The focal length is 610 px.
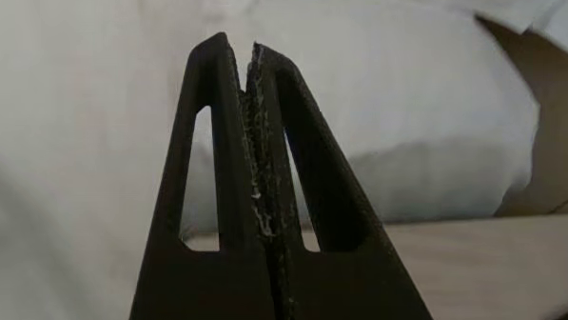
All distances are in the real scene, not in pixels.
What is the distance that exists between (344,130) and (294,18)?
0.288 feet

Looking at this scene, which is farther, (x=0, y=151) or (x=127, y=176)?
(x=127, y=176)

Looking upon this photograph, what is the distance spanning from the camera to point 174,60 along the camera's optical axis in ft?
1.081

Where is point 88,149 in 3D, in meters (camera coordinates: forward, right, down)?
(0.283, -0.092, -0.005)

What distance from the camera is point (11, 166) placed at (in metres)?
0.258

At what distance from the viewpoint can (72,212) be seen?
0.917 feet

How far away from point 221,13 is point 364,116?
0.129 m

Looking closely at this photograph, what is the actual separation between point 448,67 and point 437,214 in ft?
0.413

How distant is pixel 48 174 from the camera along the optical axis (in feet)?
0.883

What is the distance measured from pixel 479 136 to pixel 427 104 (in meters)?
0.059

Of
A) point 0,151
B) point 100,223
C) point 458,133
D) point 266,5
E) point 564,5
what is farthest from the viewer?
point 564,5

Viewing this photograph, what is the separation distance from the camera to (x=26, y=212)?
26.6 centimetres

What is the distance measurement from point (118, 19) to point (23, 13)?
0.158 feet

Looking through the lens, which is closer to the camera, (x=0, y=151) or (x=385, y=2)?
(x=0, y=151)

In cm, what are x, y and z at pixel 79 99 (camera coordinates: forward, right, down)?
(27.9, -9.6, -2.8)

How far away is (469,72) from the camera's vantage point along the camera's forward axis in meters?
0.526

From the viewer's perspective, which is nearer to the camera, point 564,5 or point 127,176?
point 127,176

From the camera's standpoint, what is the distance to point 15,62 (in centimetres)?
25.8

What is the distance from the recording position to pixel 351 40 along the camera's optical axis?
46.7 cm

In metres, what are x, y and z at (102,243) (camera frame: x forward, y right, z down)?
(0.294, -0.088, 0.040)

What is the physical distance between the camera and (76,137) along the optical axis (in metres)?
0.278

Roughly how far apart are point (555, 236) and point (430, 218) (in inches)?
4.16

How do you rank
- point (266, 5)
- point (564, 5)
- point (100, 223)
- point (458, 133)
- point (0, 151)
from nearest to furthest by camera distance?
point (0, 151)
point (100, 223)
point (266, 5)
point (458, 133)
point (564, 5)
